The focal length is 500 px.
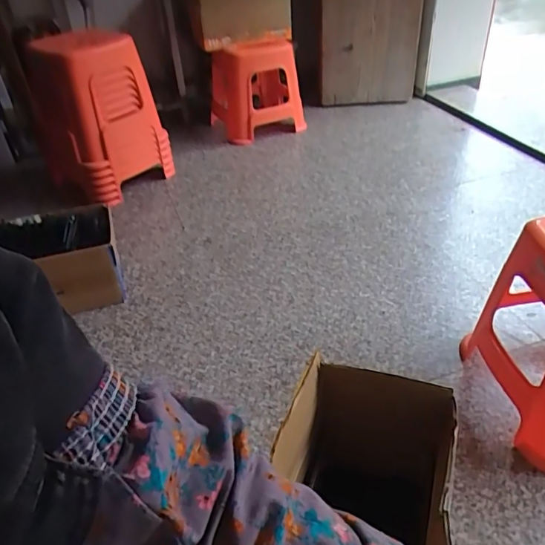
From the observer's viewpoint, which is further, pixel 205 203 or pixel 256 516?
pixel 205 203

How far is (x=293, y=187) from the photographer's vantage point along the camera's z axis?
4.937 ft

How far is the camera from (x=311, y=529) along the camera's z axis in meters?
0.26

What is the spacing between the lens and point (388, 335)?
1058 millimetres

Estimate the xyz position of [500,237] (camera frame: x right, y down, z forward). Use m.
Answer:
(0.592, -0.091, 1.287)

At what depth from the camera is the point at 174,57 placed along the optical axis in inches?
68.28

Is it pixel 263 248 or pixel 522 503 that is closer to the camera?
pixel 522 503

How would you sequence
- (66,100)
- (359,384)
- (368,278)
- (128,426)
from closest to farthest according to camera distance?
1. (128,426)
2. (359,384)
3. (368,278)
4. (66,100)

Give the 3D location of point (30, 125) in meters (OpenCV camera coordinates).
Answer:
(-0.842, -0.512, 1.725)

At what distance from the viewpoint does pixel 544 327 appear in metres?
1.06

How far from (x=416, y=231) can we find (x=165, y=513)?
1.20 m

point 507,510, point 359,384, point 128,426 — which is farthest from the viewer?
point 507,510

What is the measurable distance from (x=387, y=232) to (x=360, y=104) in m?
0.85

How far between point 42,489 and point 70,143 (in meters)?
1.38

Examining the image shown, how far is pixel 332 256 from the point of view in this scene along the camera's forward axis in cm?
125.0

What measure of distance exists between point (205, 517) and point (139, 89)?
1353 millimetres

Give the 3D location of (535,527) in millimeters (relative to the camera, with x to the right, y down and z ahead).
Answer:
(390, 378, 736)

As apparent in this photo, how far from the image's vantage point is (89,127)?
1341mm

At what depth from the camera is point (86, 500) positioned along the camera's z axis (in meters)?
0.21

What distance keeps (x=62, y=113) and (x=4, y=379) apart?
4.457 feet

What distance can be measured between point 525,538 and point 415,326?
0.44 meters

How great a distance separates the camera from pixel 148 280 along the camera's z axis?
1.22 m

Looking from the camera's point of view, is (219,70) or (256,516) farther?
(219,70)
